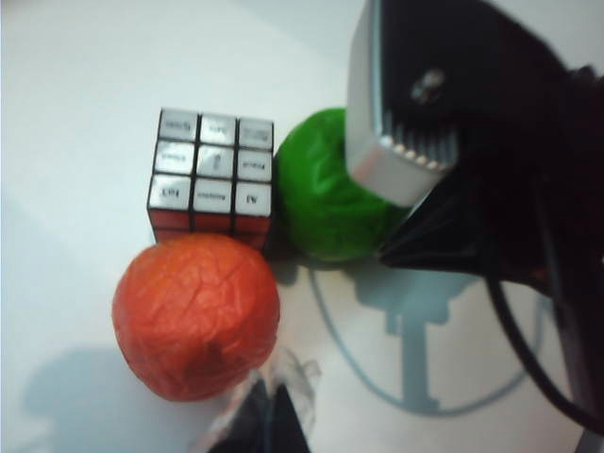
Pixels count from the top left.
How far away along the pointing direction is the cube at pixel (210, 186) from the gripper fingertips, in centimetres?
The cube at pixel (210, 186) is 12.0 centimetres ahead.
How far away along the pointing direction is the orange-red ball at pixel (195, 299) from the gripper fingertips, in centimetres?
The orange-red ball at pixel (195, 299) is 6.6 centimetres ahead.
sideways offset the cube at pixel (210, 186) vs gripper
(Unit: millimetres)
Probably 38 millimetres left.
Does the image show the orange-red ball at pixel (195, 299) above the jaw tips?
Yes.
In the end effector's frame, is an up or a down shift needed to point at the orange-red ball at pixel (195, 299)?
For pointing at the orange-red ball at pixel (195, 299), the required vertical shift in the end effector's frame is down.
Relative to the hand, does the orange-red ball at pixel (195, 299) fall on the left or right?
My answer: left.
